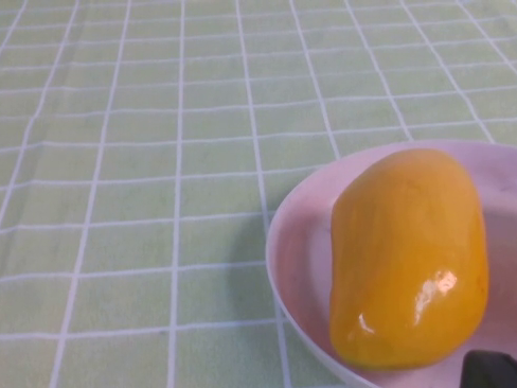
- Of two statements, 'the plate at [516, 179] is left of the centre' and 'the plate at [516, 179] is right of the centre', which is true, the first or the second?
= the second
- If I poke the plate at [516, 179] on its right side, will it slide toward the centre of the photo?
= yes
